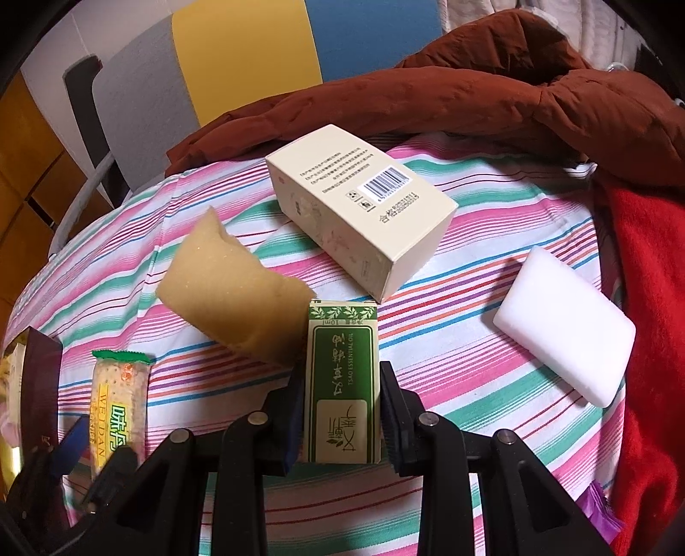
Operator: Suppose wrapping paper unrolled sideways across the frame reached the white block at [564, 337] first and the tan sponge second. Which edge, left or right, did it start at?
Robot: Right.
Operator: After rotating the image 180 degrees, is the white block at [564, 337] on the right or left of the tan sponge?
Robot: Left.
